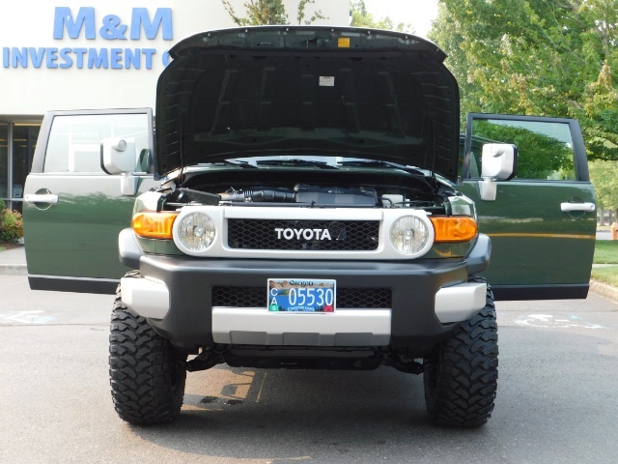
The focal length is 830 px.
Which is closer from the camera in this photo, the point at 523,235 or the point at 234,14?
the point at 523,235

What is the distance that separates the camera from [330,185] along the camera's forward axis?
4918 mm

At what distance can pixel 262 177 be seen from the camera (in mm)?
4879

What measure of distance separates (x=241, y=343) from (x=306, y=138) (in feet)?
5.43

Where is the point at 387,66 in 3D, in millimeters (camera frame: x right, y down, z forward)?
(432, -910, 4539)

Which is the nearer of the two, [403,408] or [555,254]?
[403,408]

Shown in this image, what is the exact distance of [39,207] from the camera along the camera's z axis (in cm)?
554

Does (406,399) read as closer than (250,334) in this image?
No

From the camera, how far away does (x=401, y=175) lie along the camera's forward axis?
478 centimetres

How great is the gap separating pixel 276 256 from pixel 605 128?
52.0 ft

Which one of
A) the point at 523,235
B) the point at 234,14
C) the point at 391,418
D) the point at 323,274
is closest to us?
the point at 323,274

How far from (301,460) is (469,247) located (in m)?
1.30

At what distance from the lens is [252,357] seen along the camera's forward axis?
414cm

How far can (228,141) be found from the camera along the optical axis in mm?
5012

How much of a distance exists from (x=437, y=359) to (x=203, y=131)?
1899 mm

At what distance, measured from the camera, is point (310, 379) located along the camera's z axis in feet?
18.3

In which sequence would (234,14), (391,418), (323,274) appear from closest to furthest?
(323,274) < (391,418) < (234,14)

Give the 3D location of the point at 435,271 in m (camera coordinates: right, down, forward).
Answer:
(0.59, 0.18, 3.82)

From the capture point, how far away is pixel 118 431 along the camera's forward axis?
4.28 meters

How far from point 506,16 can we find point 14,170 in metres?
12.9

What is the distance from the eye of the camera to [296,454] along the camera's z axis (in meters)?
3.92

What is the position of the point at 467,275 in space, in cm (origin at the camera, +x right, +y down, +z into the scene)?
(77, 21, 398)

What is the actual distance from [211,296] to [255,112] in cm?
150
